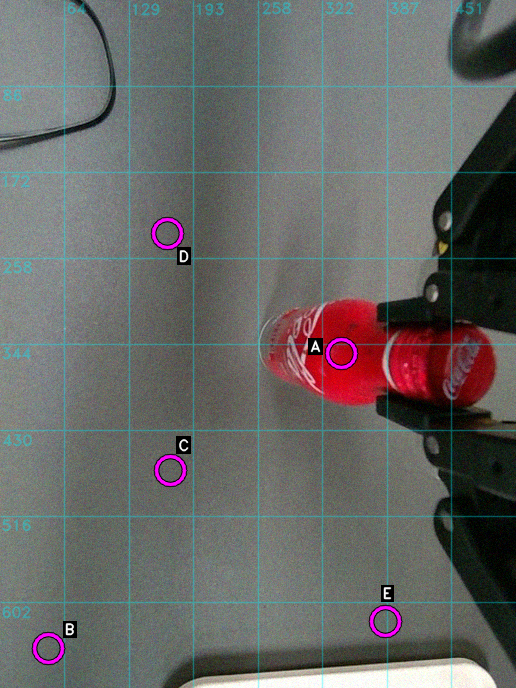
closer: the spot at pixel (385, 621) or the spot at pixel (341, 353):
spot at pixel (341, 353)
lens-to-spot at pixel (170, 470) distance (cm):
29
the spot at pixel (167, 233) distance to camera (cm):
29
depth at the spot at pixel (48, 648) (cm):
28
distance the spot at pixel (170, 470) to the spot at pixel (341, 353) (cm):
18
